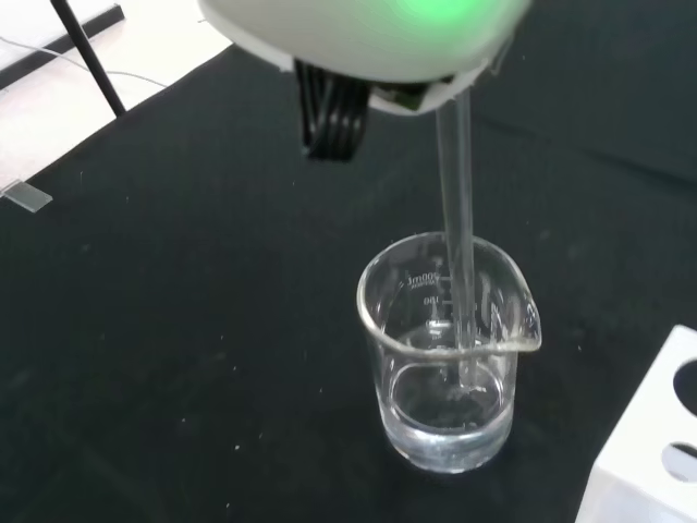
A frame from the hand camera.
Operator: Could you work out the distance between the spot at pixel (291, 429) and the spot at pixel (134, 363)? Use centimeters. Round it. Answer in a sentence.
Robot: The segment joining the spot at pixel (291, 429) and the spot at pixel (134, 363) has a length of 11 cm.
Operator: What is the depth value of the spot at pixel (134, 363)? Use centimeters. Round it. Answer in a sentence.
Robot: In camera coordinates, the spot at pixel (134, 363) has a depth of 39 cm.
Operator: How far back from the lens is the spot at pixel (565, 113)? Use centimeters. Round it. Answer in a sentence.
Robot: Seen from the camera, the spot at pixel (565, 113) lies at a depth of 50 cm.
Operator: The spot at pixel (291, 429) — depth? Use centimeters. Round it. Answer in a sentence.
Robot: The distance between the lens and the spot at pixel (291, 429) is 34 cm.
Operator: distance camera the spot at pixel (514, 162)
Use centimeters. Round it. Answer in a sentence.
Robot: The z-distance from the camera to the spot at pixel (514, 162) is 47 cm.
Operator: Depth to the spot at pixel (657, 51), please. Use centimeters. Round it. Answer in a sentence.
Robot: Relative to the camera, the spot at pixel (657, 51) sits at a depth of 54 cm.
